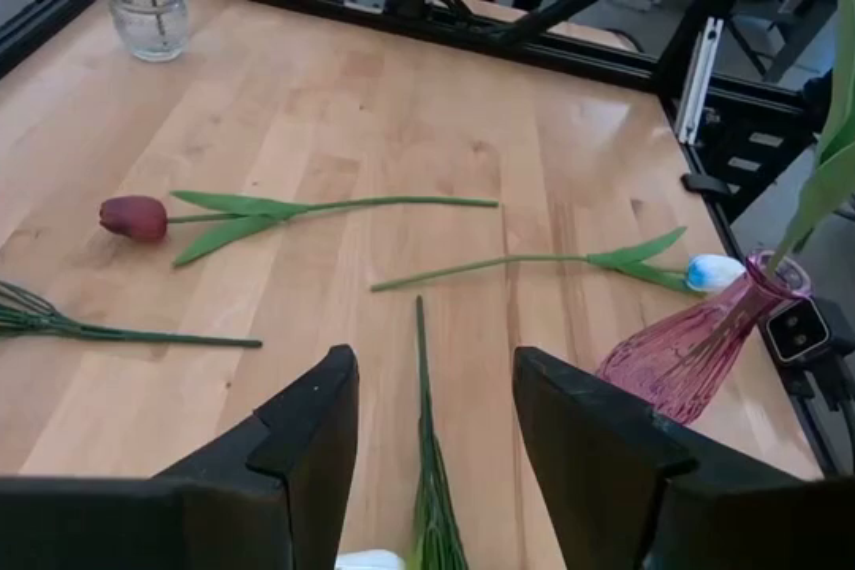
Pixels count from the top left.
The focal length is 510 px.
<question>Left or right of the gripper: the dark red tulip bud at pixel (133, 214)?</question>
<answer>left</answer>
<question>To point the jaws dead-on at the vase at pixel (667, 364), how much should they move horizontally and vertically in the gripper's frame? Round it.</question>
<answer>right: 0.17 m; down: 0.10 m</answer>
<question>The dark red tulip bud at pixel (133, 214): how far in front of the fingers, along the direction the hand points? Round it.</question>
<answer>0.27 m</answer>
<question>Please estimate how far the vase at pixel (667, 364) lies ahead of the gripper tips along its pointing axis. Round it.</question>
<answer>0.19 m</answer>
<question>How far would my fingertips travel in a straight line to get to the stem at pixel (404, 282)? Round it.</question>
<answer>0.29 m</answer>
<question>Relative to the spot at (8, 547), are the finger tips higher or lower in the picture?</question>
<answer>higher</answer>
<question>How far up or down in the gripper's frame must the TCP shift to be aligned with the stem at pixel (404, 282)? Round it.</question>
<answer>down: 0.08 m</answer>
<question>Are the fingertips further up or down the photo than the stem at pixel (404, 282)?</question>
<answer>down</answer>
